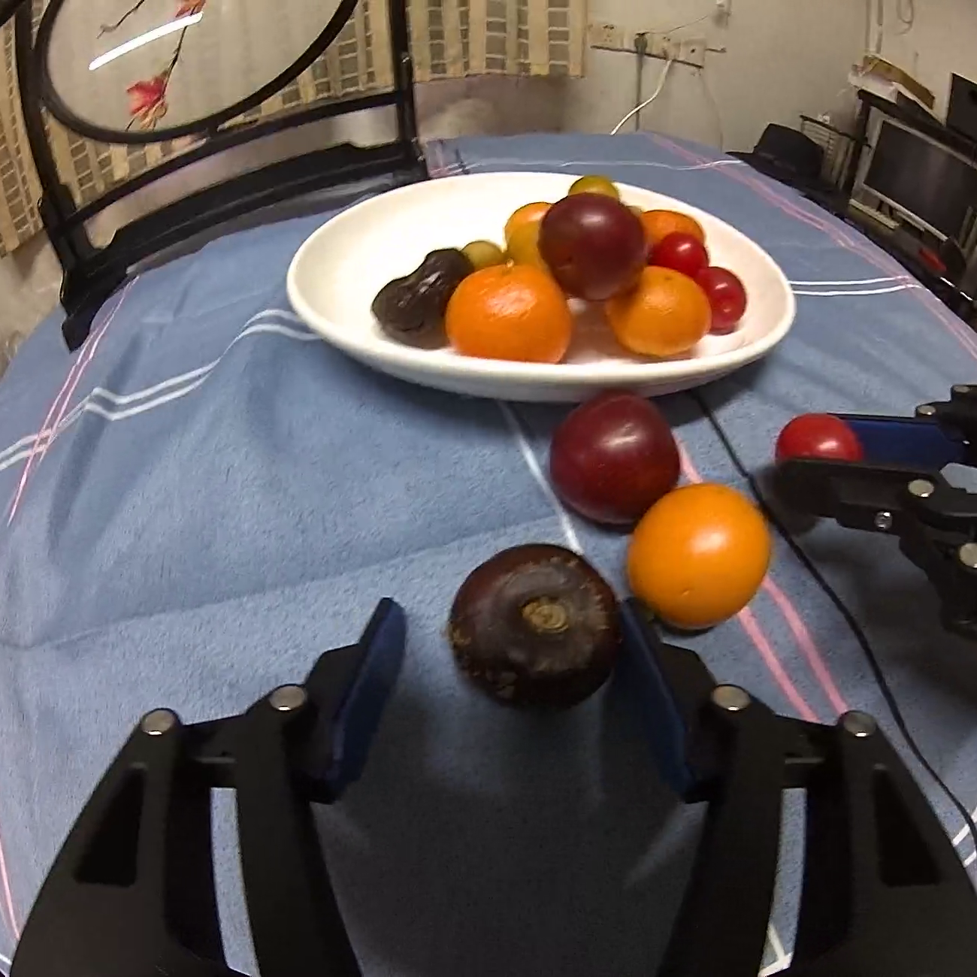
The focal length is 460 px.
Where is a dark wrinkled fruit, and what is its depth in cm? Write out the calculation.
Position in the image: (533, 629)
Opposite edges: (449, 626), (618, 626)
Size in pixels = 618 - 449 = 169 px
Physical size ~ 4.0 cm
Depth = focal length * physical size / size in pixels = 460 * 4.0 / 169 = 10.9 cm
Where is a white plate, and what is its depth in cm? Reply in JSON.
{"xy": [378, 239], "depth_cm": 23.9}
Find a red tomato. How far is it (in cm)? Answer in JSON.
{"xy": [724, 289], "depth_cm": 17.7}
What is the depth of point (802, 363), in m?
0.19
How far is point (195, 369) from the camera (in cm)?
19.7
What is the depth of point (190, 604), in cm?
12.0
